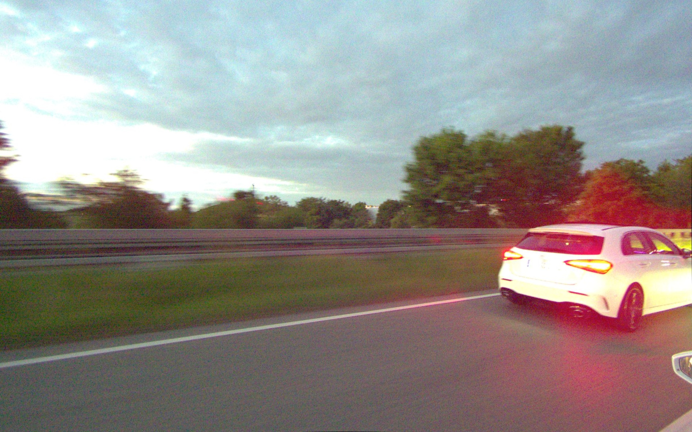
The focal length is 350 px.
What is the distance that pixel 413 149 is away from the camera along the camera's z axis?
30461mm

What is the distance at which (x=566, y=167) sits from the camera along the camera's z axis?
109ft

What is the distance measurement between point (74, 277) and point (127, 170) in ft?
46.0

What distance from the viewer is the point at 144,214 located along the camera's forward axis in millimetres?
17871

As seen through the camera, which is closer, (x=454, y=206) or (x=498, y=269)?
(x=498, y=269)

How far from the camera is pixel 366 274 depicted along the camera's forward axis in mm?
6457

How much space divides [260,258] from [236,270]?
145 cm

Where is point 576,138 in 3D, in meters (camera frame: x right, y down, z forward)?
(21.48, -7.29, 33.43)

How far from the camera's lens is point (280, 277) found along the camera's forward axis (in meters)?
7.07

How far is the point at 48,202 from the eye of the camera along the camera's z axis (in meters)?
16.2

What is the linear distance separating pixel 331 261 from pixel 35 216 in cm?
1531

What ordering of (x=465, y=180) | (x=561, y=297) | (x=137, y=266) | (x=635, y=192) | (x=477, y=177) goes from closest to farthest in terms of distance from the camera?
(x=561, y=297)
(x=137, y=266)
(x=477, y=177)
(x=465, y=180)
(x=635, y=192)

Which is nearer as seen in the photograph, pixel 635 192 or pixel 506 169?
pixel 506 169

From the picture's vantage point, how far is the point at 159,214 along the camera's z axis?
61.0 feet

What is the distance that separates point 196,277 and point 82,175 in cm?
1508

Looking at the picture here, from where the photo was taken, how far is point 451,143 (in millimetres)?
28036

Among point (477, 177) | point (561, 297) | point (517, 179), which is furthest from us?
point (517, 179)

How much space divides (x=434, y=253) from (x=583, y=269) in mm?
5978

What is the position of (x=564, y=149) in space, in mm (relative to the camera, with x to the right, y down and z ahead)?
(20875, -6422, 34383)

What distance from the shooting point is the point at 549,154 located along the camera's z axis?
107ft

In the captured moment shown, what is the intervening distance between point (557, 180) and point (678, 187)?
34.5 m

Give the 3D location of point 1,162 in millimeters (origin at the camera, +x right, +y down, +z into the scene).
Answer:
(-14807, -2298, 15125)
